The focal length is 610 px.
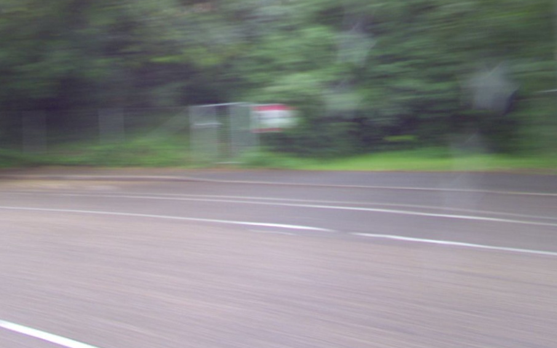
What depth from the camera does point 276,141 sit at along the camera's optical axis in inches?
614

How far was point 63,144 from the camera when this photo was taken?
17389 millimetres

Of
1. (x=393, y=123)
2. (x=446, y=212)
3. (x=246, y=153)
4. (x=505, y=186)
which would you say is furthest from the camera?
(x=393, y=123)

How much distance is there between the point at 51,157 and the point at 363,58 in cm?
1011

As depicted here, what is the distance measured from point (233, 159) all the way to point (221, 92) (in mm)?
5111

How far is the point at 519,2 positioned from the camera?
15.8 meters

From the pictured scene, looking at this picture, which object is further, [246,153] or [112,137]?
[112,137]

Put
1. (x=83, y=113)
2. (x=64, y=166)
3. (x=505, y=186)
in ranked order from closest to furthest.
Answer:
(x=505, y=186) < (x=64, y=166) < (x=83, y=113)

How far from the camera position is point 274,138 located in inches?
630

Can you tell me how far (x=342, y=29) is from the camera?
21.2 m

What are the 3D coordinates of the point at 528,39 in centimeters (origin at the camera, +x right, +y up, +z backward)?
(683, 362, -1722)

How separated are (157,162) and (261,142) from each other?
2.73 meters

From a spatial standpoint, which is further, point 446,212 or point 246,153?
point 246,153

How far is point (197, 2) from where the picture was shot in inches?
755

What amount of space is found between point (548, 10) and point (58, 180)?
11.9m

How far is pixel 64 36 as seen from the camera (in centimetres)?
1587

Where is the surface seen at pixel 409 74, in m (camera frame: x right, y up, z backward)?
(3.99, 2.98, -19.05)

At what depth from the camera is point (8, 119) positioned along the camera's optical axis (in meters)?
18.0

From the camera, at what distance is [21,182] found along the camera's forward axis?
14.6m

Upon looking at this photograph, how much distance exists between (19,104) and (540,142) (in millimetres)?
14438

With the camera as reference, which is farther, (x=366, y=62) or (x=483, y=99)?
(x=366, y=62)

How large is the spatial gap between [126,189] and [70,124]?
689 cm

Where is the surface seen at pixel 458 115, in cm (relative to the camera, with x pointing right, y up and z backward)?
(531, 170, -1865)
